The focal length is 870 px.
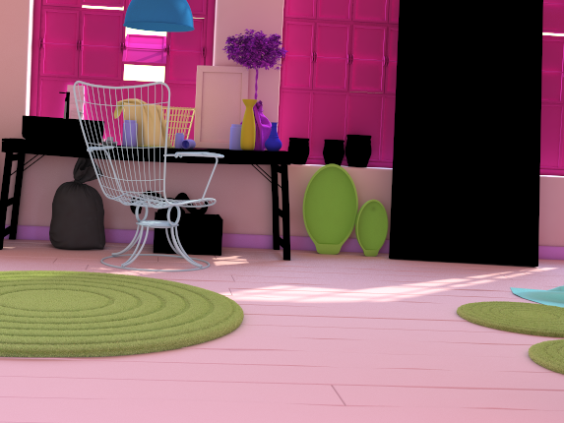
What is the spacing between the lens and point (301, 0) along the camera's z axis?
7339mm

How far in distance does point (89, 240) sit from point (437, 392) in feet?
12.5

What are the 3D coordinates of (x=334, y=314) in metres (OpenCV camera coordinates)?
(0.27, 0.54, 4.64)

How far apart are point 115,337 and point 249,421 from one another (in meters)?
0.98

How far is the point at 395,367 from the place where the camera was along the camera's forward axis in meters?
3.61

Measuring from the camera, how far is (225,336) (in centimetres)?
397

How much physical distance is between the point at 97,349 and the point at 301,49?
4.44 metres

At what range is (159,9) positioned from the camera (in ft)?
20.1

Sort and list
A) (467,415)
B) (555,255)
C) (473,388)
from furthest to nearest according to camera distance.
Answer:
(555,255), (473,388), (467,415)

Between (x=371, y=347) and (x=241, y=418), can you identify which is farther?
(x=371, y=347)

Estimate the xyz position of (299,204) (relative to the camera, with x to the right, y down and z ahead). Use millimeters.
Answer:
(144, -63, 7271)

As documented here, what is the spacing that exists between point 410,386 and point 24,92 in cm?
464

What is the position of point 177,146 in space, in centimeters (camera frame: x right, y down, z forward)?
(-80, -50, 661)

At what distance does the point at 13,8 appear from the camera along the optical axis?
6806 mm

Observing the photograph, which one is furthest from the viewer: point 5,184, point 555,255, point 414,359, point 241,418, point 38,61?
point 555,255

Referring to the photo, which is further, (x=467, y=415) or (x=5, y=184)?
(x=5, y=184)

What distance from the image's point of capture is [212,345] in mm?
3790

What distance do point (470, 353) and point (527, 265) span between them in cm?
322

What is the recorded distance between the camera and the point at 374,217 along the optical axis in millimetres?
7219

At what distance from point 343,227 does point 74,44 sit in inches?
106

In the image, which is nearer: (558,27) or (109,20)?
(109,20)

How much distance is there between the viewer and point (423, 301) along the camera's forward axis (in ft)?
17.0

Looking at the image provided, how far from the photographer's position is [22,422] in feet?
8.75
